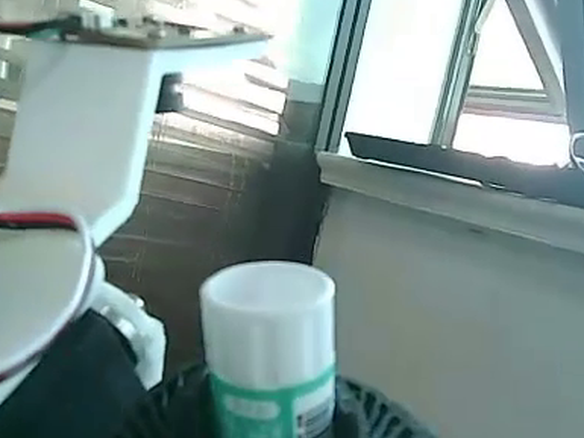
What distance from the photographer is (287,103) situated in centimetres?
77.6

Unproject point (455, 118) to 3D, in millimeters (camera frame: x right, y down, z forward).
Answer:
(206, -125, 860)

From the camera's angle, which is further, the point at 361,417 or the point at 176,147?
the point at 176,147

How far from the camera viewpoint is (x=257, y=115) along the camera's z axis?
75.8 centimetres

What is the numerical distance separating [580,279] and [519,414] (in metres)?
0.124

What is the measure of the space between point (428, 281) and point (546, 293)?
0.423 feet

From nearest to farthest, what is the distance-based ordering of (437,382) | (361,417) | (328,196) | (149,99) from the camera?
(361,417)
(149,99)
(437,382)
(328,196)

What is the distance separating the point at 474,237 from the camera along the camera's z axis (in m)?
0.624

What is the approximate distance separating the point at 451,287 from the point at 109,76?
0.527 metres

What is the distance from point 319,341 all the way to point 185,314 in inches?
26.26

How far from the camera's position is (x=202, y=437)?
11.3 centimetres

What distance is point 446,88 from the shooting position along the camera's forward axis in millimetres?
860

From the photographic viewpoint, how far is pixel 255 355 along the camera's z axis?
0.106 m

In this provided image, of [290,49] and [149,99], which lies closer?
[149,99]

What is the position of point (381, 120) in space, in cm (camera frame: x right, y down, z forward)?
(10.8, -11.8, 82.5)

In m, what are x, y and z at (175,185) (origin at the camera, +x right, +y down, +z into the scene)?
(-0.122, -0.035, 0.720)

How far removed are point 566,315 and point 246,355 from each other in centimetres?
49.3

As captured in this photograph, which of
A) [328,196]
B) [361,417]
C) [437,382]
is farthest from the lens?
[328,196]

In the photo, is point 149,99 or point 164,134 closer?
point 149,99

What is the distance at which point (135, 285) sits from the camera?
716 millimetres

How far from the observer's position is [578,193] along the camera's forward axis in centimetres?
53.4

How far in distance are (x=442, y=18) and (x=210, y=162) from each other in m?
0.343

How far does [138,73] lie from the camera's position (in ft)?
0.508
